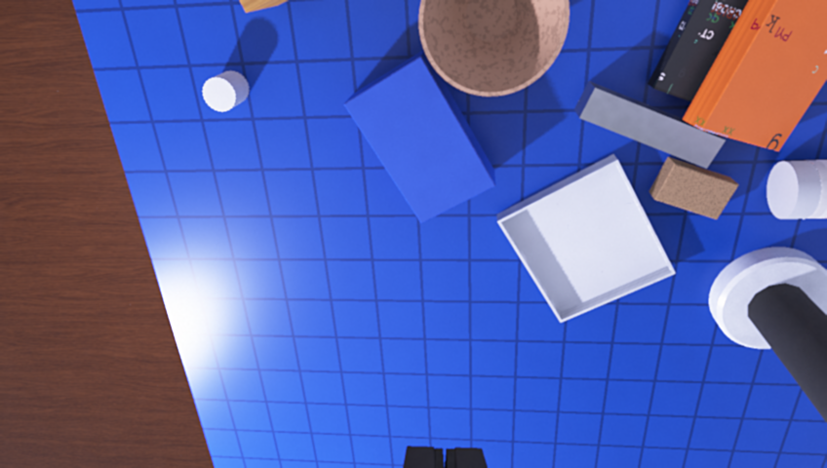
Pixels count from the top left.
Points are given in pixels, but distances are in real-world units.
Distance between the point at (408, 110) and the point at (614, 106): 146 millimeters
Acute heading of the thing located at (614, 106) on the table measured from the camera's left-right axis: 20 deg
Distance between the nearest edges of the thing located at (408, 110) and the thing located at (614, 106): 74 millimeters
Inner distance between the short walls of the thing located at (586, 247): 110 millimeters
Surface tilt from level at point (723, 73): 70 deg
